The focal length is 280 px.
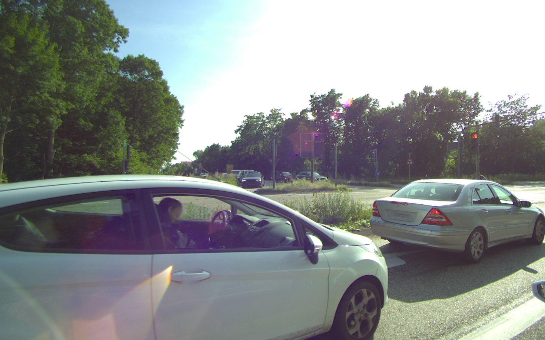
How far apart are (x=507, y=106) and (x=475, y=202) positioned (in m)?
57.8

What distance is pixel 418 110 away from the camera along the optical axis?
143 ft

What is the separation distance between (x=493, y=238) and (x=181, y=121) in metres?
81.7

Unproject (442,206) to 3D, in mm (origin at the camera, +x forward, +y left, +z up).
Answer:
(4555, -2745, -547)

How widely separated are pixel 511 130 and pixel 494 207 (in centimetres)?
6071

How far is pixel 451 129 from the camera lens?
4545 cm

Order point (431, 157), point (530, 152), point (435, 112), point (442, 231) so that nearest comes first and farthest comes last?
point (442, 231), point (435, 112), point (431, 157), point (530, 152)

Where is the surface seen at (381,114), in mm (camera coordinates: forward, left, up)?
(44613, -17038, 8813)

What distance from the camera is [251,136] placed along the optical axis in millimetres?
66612

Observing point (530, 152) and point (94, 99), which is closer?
point (94, 99)

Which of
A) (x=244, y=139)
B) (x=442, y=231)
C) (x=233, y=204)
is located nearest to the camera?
(x=233, y=204)

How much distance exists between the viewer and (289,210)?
7.46 feet

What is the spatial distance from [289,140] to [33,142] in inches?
1565

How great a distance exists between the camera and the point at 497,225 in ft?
17.2

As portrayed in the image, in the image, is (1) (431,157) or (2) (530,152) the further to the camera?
(2) (530,152)

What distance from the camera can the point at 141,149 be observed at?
4406 centimetres

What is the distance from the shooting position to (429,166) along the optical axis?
46386 mm

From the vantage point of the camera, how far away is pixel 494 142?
2005 inches

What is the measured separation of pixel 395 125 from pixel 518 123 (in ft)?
65.6

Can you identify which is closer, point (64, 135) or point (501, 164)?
point (64, 135)

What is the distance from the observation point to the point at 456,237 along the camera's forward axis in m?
4.65

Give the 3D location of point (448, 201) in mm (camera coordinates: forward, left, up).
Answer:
(4692, -2926, -481)

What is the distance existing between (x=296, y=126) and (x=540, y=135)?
3886cm
